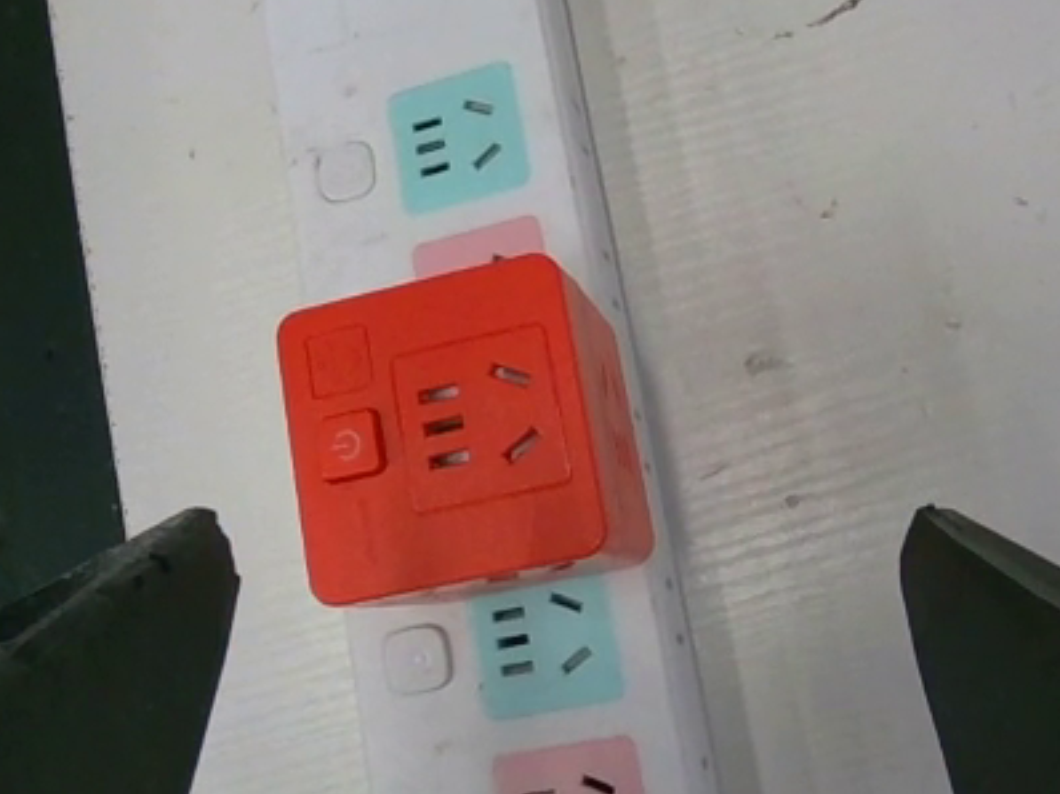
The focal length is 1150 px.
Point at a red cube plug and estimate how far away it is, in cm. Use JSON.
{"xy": [464, 448], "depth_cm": 21.5}
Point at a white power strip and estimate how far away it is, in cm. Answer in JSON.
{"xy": [432, 17], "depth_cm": 29.3}
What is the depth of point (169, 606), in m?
0.127
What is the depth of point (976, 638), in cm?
12.5
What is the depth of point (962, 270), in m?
0.284
